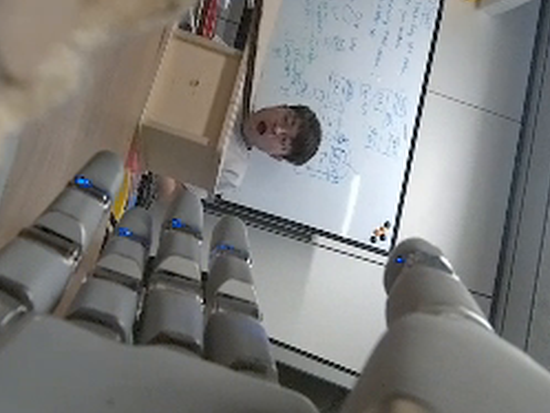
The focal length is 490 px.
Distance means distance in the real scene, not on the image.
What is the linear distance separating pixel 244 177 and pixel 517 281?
1.38m

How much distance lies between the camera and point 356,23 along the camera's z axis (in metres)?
2.27

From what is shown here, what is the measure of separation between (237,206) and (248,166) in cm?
16.2

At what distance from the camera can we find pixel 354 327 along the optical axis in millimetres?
2257

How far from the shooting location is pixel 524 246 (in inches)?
91.91

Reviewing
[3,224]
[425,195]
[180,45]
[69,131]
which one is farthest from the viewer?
[425,195]

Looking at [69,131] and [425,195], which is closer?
[69,131]

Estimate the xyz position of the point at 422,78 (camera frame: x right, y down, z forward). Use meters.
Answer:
(0.684, -0.542, 2.290)

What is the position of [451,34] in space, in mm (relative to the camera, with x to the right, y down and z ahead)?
(913, -816, 2571)

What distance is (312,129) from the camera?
1785 mm

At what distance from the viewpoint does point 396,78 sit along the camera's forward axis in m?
2.26

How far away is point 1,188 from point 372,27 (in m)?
2.25

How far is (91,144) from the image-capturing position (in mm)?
374

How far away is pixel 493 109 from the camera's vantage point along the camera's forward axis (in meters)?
2.56

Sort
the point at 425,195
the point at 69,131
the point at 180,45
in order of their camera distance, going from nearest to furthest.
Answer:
the point at 69,131 → the point at 180,45 → the point at 425,195

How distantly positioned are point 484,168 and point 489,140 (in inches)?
5.67

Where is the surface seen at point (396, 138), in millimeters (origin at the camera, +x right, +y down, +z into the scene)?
(547, -280, 2220)

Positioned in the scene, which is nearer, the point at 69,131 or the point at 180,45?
the point at 69,131

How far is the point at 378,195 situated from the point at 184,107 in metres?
1.66

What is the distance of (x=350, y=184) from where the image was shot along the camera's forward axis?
214.1 cm

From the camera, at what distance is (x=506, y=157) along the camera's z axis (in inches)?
100.12

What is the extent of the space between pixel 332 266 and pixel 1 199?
2079 millimetres
